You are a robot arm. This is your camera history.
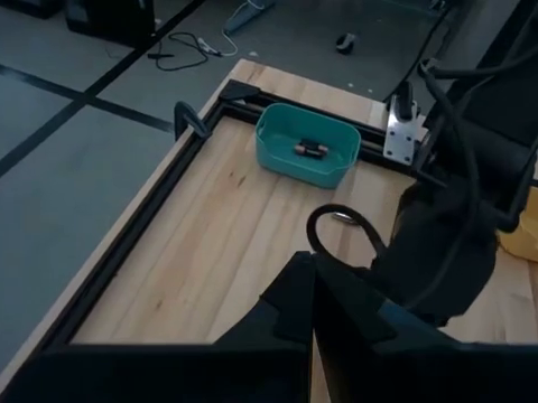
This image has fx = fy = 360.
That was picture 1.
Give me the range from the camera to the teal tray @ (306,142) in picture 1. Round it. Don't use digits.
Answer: sixty centimetres
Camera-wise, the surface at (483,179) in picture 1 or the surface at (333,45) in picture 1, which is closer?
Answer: the surface at (483,179) in picture 1
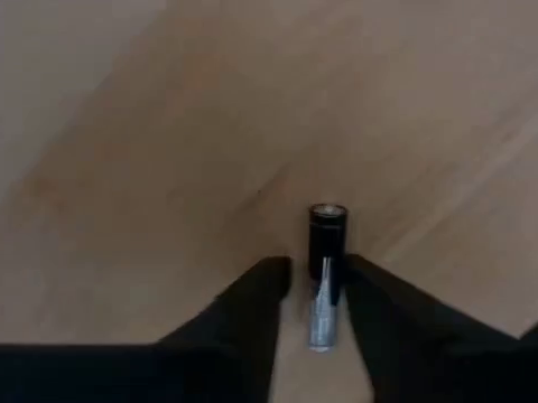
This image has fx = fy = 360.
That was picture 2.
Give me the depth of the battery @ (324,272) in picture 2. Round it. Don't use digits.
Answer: nine centimetres
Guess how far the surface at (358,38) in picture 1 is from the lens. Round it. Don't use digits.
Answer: two hundred seventy centimetres
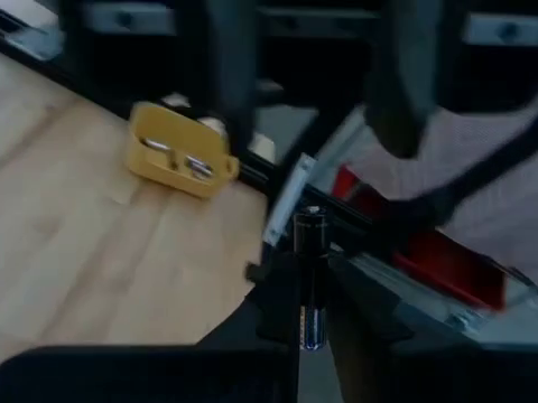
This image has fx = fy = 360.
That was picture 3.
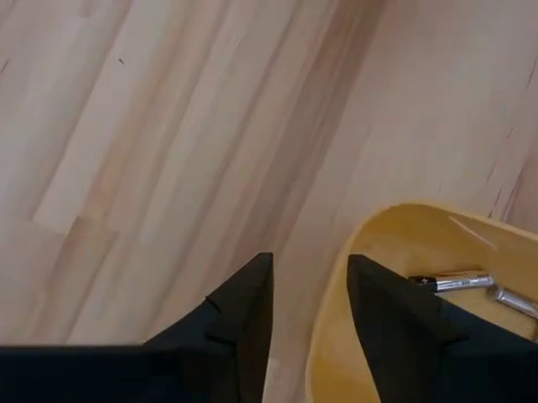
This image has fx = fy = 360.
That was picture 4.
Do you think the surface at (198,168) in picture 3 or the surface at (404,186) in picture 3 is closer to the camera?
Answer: the surface at (198,168) in picture 3
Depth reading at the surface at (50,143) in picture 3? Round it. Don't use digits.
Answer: forty-six centimetres
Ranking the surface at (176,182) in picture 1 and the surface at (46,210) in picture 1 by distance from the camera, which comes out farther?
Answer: the surface at (46,210) in picture 1
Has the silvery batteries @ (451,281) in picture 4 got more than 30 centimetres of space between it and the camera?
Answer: no
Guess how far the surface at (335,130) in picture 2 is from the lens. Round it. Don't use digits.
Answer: nine centimetres
